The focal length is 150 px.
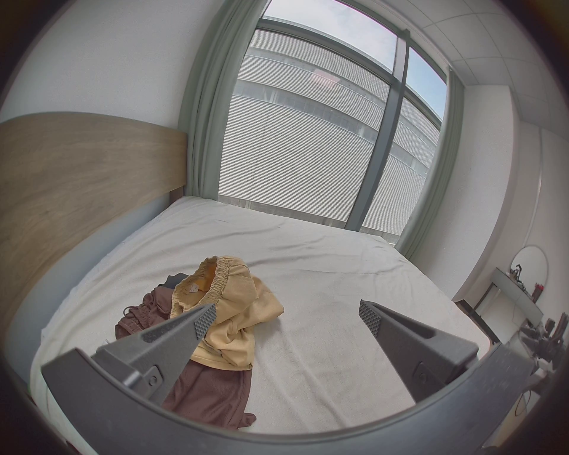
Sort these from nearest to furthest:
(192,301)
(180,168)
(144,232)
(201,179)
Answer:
(192,301)
(144,232)
(180,168)
(201,179)

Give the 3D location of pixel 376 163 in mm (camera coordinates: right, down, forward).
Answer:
(894, -619, 1287)

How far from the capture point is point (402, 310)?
54.2 centimetres

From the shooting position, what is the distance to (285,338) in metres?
0.365

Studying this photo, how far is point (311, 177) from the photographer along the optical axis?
134.5 cm

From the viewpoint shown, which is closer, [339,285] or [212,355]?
[212,355]

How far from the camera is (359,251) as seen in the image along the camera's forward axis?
1038mm

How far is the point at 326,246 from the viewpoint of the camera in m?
0.972

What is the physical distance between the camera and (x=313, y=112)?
3.627ft

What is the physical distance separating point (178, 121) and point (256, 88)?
2.163ft

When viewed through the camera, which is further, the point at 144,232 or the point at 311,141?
the point at 311,141

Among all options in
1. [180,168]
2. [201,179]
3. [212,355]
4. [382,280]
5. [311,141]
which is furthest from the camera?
[311,141]

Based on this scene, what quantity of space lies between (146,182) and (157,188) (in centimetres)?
10.4

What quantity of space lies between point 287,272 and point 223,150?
1080mm

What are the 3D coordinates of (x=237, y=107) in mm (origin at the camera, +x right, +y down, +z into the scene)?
(-373, -958, 1006)

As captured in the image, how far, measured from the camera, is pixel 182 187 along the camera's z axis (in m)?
1.026

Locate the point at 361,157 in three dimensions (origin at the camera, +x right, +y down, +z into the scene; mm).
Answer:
(766, -688, 1338)

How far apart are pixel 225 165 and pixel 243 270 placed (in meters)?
1.121

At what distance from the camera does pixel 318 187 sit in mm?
1395

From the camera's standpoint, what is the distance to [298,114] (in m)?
1.099

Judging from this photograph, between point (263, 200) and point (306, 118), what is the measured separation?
81.1 centimetres

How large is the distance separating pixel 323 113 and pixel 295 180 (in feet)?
2.141

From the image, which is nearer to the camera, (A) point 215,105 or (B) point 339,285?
(B) point 339,285
